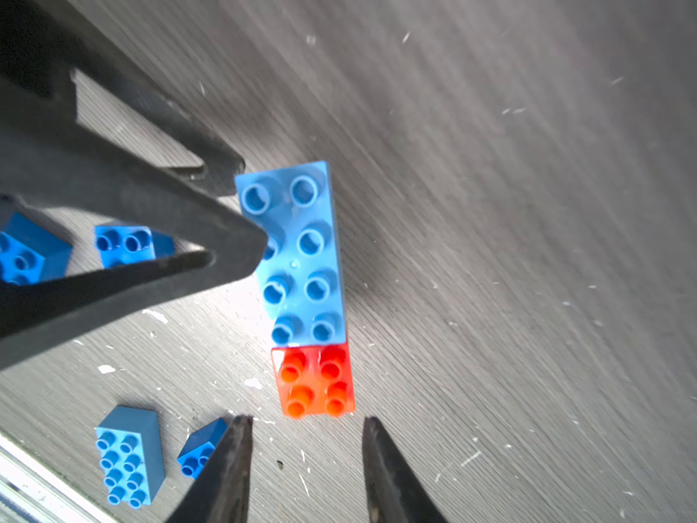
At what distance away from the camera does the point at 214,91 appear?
14.0 cm

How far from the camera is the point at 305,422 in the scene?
0.647 feet

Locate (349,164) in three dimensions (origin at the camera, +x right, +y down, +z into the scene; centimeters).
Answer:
(-0.1, -4.6, 15.0)

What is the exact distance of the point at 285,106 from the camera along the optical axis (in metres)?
0.142

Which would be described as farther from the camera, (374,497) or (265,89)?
(265,89)

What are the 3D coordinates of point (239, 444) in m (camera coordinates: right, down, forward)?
(-0.030, 0.047, 0.078)

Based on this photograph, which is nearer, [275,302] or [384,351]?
[275,302]

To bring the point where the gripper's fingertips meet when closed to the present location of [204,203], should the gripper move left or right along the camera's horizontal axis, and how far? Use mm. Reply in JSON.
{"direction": "left", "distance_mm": 26}

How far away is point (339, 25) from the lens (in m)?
0.133

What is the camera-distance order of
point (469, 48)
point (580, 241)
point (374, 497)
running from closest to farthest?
point (374, 497) → point (469, 48) → point (580, 241)

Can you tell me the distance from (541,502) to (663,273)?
15.7 centimetres

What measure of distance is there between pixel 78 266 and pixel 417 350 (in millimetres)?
214

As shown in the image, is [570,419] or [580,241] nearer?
[580,241]

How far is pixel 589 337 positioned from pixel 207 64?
0.243 metres

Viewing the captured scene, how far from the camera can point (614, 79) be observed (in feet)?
0.465

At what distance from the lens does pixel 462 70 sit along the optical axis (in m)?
0.140

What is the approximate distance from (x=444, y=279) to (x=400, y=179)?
57 millimetres

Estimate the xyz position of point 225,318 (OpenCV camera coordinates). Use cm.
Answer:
(-7.7, 3.3, 17.6)

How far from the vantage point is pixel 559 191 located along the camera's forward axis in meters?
0.155

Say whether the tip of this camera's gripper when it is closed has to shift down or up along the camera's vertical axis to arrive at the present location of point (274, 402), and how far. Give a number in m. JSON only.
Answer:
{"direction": "down", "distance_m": 0.038}

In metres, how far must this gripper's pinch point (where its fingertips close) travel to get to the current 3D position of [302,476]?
0.153

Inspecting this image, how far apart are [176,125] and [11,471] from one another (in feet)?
1.076

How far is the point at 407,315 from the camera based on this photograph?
17.4 cm

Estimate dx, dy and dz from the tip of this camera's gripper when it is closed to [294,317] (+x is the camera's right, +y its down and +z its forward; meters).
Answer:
(-0.011, -0.032, 0.009)

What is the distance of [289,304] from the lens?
0.103 metres

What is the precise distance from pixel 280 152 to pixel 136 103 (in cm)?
6.9

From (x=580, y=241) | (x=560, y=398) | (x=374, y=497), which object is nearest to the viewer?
(x=374, y=497)
